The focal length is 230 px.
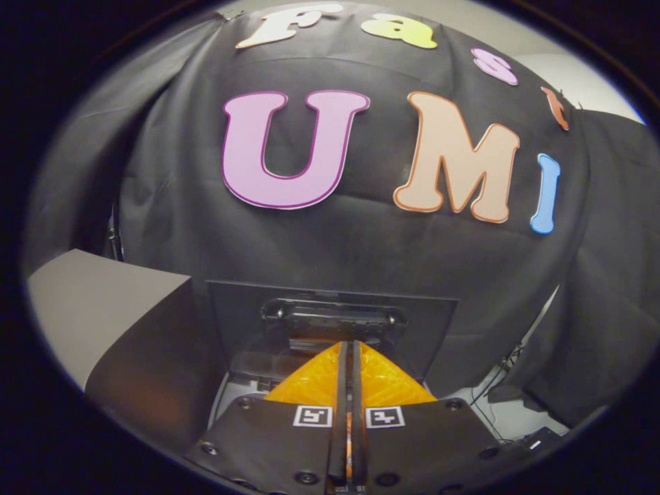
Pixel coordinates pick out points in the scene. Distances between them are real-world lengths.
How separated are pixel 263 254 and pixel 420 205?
0.348 meters

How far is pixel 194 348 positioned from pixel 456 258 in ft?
1.801

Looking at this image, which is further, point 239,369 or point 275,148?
point 275,148

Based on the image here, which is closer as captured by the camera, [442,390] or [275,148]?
[275,148]

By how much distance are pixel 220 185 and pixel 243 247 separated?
0.561 ft

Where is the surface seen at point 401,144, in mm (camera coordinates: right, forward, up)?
(128, 369, 225)

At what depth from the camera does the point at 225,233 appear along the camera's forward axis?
18.78 inches

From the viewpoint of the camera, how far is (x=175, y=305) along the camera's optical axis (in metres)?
0.218

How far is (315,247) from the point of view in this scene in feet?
1.539

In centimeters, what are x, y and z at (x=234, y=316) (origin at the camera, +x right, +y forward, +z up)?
(-13.9, 28.6, -10.9)

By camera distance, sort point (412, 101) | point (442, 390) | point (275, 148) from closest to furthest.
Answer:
point (412, 101) → point (275, 148) → point (442, 390)

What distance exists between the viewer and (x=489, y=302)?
499mm

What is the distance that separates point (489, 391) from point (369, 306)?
1.269m

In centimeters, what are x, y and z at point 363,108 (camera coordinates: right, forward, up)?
(5.2, 34.7, 30.2)

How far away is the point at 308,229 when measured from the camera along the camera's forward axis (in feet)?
1.498

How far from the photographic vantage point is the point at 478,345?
21.69 inches

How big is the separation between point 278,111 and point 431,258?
492 millimetres

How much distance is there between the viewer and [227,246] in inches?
19.12

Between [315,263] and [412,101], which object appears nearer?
[412,101]

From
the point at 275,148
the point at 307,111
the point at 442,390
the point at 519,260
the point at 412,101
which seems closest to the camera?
the point at 412,101

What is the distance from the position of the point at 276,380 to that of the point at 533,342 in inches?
43.68

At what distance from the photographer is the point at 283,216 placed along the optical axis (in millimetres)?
454

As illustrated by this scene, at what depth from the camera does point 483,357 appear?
0.582m
